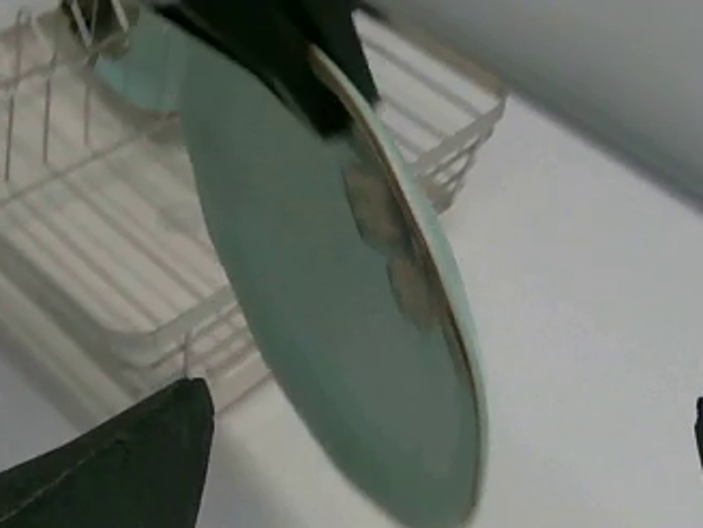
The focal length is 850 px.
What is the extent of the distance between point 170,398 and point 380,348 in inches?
5.73

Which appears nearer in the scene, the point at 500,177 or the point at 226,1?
the point at 226,1

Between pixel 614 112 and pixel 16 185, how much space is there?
1.700 ft

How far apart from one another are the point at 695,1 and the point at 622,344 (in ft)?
0.999

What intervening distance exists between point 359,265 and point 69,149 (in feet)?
1.459

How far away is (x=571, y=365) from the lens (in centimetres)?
57.3

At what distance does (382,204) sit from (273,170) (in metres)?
0.064

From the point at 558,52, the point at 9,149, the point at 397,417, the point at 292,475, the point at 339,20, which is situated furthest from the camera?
the point at 558,52

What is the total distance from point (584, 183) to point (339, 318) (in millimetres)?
463

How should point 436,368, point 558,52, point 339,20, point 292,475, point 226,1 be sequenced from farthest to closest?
point 558,52 → point 292,475 → point 436,368 → point 339,20 → point 226,1

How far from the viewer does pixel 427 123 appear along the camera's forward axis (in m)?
0.733

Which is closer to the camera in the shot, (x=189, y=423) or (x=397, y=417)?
(x=189, y=423)

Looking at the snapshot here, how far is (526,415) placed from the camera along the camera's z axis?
1.789 ft

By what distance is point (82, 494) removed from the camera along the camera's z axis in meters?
0.103

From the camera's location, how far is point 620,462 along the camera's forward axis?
524 mm

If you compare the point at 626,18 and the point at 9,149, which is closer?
the point at 9,149

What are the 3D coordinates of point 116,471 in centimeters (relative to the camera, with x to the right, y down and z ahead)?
(-3.0, 2.7, 11.2)

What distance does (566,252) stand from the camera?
64.7 cm

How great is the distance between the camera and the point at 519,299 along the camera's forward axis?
612 millimetres

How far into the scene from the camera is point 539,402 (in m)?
0.552

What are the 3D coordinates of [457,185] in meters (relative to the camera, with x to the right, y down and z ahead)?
(0.077, -0.056, 0.607)

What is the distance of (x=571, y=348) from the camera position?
0.583 meters

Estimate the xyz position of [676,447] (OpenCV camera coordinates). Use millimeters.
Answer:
(215, 122, 533)
